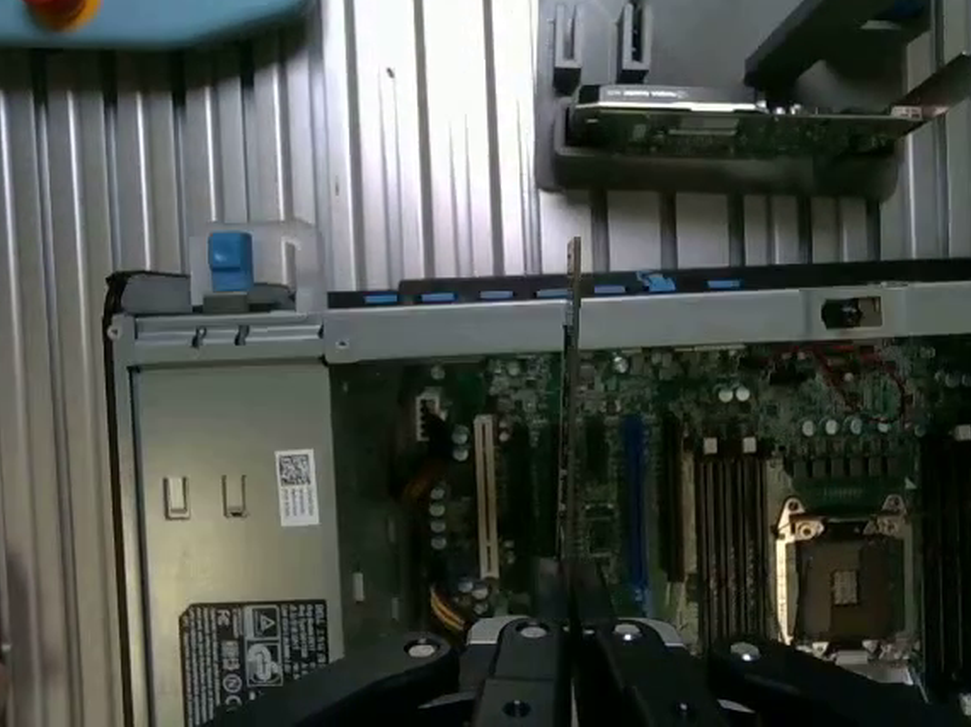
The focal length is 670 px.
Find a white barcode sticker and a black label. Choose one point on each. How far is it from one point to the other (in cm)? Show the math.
White barcode sticker: at (298, 504), depth ≈ 22.3 cm
Black label: at (242, 649), depth ≈ 22.4 cm
Gap across the image ≈ 5.3 cm
Depth gap = 22.4 - 22.3 = 0.1 cm
Distance = √(gap across the image² + depth gap²) = √(5.3² + 0.1²) = 5.3 cm
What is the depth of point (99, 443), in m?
0.389
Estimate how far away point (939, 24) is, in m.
0.387
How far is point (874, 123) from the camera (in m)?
0.307
